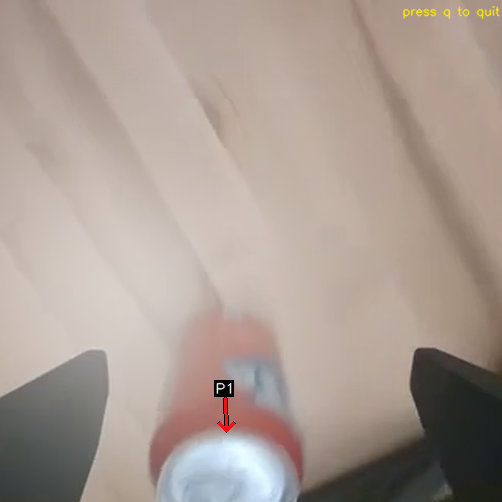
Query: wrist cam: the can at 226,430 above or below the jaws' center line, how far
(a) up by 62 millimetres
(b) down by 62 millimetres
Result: b
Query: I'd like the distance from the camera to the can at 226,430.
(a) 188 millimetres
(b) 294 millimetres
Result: a
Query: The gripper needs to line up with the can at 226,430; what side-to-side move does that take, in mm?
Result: left by 8 millimetres
